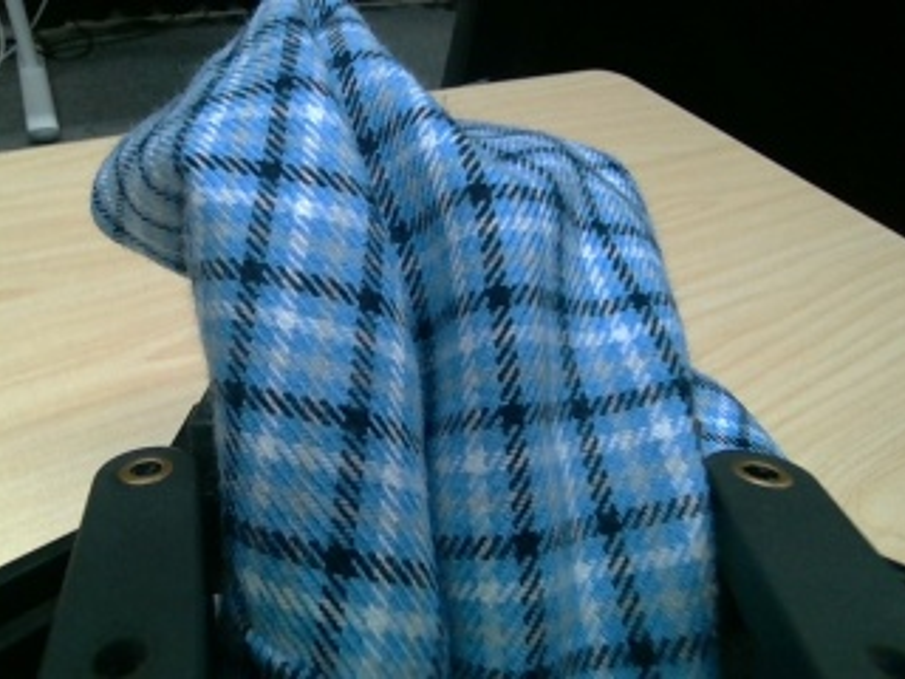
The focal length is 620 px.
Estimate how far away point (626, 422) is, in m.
0.06
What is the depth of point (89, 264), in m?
0.27
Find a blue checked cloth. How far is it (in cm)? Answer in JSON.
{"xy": [470, 417], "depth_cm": 6.1}
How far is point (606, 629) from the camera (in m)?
0.06
